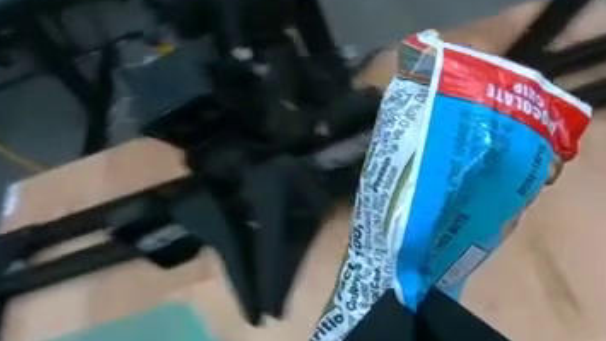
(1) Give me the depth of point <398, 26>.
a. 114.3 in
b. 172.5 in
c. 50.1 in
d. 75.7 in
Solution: d
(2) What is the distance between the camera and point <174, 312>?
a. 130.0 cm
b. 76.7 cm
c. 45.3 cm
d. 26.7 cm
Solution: c
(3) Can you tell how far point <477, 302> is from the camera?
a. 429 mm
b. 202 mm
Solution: a
